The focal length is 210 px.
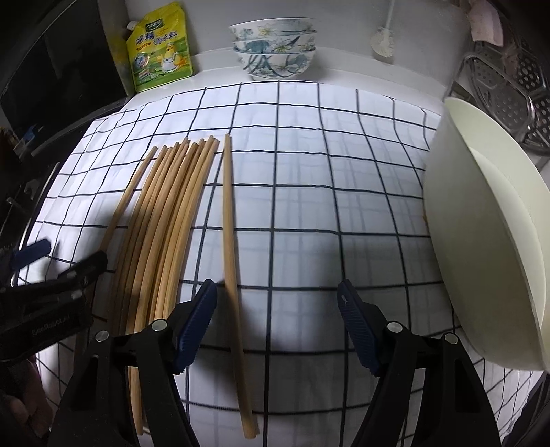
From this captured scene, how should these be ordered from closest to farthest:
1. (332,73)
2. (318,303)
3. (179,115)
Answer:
(318,303) < (179,115) < (332,73)

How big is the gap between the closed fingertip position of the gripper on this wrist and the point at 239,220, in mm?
56

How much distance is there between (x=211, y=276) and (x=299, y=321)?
0.061 meters

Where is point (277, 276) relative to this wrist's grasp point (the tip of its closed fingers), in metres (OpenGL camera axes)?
(0.000, 0.010, 0.000)

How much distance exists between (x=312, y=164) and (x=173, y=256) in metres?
0.131

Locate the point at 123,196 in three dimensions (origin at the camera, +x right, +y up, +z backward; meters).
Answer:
(-0.142, 0.035, -0.157)

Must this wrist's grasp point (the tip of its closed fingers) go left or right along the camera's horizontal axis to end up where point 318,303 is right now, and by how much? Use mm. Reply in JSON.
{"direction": "right", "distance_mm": 24}

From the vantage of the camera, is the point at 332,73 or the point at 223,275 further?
the point at 332,73

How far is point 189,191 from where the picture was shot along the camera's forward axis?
0.508 ft

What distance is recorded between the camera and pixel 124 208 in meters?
0.153

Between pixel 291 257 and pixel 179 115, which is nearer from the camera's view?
pixel 291 257

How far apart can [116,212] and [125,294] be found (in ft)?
0.258

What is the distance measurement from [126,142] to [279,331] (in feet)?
0.870

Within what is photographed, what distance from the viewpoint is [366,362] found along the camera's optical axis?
0.223ft

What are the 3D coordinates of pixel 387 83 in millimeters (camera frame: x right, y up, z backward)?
(220, 297, -293)

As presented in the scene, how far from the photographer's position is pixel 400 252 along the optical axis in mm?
136

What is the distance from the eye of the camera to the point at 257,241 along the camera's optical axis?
140 millimetres

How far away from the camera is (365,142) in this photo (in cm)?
18.9

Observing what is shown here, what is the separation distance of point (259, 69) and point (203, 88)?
0.077m

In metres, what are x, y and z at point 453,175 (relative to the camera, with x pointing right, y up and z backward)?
(0.112, 0.037, -0.095)

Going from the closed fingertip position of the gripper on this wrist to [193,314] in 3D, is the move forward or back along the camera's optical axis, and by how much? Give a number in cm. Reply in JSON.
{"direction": "back", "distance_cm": 4.5}

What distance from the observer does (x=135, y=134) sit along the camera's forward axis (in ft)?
0.653

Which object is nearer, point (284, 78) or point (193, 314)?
point (193, 314)

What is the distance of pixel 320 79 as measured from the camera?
270mm

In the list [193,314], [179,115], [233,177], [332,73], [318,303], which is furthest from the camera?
[332,73]

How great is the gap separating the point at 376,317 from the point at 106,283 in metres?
0.181

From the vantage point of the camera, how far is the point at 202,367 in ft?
0.333
